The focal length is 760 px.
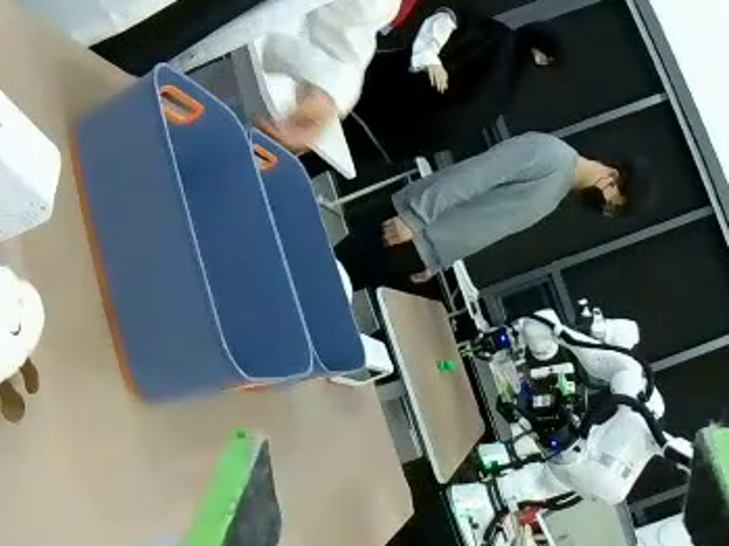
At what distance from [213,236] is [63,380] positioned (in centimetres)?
29.7

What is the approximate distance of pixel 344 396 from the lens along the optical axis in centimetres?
108.6

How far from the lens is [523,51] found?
9.411ft

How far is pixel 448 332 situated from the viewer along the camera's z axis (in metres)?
2.655

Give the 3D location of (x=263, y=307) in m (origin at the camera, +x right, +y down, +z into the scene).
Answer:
(-0.101, 0.034, 0.745)

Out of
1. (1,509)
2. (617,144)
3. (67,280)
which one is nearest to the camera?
(1,509)

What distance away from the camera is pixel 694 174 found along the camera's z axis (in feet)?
12.072

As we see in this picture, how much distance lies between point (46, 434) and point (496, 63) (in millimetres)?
2603

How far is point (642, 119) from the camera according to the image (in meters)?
3.762

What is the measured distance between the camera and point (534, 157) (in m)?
2.392

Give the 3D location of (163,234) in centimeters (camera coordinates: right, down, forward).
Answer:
(-15.5, -2.8, 56.8)

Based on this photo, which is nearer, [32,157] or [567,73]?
[32,157]

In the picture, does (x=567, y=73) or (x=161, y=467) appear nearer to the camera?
(x=161, y=467)

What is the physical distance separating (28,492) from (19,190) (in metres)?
0.179

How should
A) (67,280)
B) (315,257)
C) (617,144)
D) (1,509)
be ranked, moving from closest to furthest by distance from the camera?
(1,509) < (67,280) < (315,257) < (617,144)

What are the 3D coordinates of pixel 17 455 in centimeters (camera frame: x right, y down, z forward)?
(-21.3, 11.1, 42.0)

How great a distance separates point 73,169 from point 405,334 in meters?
1.555

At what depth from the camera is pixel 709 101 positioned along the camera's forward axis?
3.622 meters

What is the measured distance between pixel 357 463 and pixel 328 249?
308mm

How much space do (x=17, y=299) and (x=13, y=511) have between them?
124mm

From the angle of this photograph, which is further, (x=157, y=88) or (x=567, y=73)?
(x=567, y=73)

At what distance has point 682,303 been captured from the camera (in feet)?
11.993

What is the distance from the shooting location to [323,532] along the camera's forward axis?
818mm
